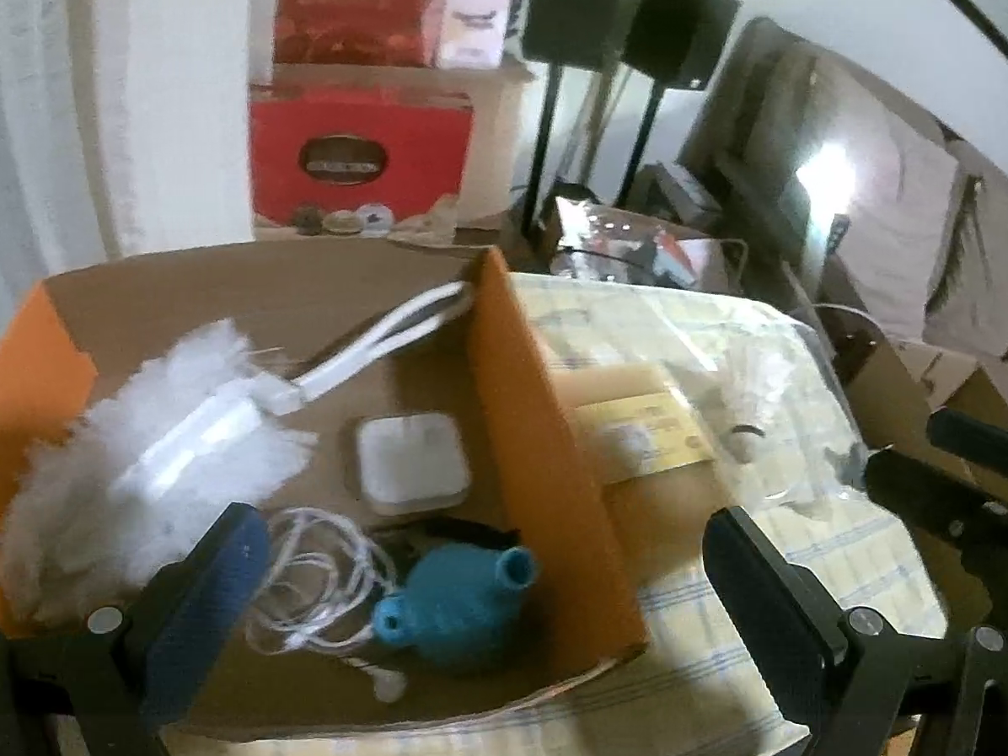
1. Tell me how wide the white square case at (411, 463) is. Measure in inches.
2.4 in
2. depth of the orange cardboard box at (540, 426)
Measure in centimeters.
24.1 cm
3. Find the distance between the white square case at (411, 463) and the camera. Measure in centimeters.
28.5 cm
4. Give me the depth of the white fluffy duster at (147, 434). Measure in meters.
0.218 m
